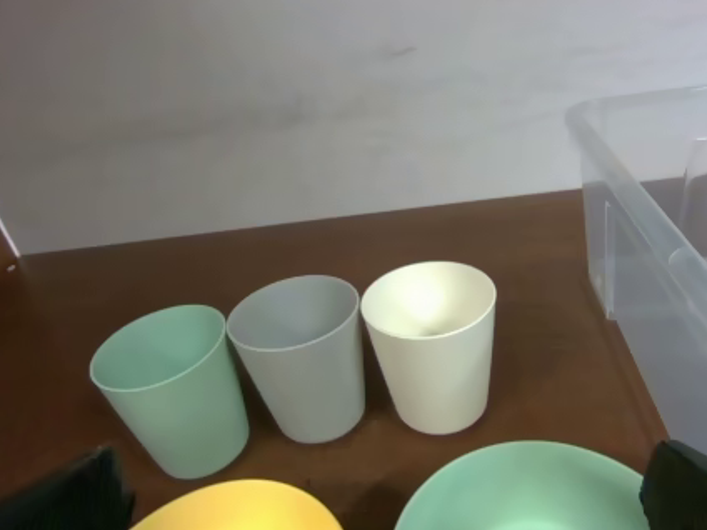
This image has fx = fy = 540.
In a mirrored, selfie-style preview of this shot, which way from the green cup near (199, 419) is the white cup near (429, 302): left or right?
left

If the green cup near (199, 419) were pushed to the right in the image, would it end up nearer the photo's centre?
yes

